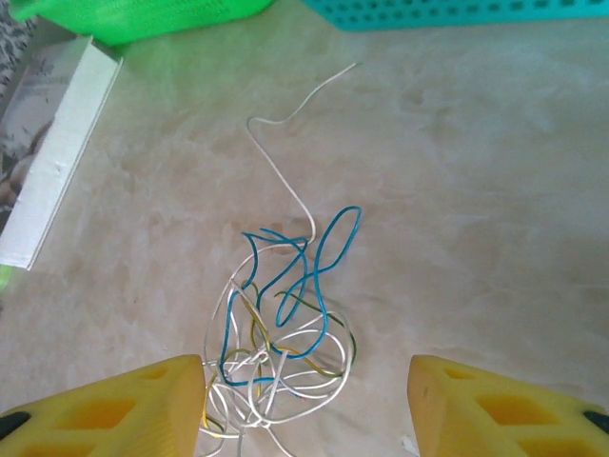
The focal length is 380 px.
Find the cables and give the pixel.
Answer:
(285, 319)

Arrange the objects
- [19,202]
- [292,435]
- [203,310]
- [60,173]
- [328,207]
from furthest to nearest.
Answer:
[60,173]
[19,202]
[203,310]
[328,207]
[292,435]

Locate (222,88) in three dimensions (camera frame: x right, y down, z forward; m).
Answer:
(-0.072, -0.126, 0.325)

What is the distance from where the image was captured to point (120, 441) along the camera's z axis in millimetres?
56

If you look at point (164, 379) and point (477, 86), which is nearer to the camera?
point (164, 379)

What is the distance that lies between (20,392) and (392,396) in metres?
0.363

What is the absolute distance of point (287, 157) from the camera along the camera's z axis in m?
0.260

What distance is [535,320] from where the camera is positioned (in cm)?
15.8

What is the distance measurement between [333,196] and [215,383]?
13.7cm

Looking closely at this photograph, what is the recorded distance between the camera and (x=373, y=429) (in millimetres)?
179

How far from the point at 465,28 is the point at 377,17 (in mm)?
52

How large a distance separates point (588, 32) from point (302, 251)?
182mm

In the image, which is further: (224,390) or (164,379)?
(224,390)

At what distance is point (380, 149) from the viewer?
0.731ft

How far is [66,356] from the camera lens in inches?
12.97

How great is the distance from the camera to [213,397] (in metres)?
0.233

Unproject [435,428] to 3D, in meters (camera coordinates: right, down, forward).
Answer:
(0.027, 0.041, 0.077)

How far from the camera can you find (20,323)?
391 millimetres
